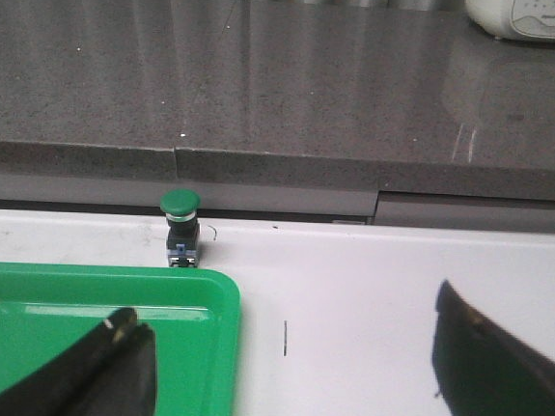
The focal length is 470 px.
To get the green button to the green tray @ [34, 308], which way does it have to go in the frame: down or up?
Answer: down
in this photo, which way does the green button have to slide to end up at the green tray @ [34, 308]: right or left?
Answer: left
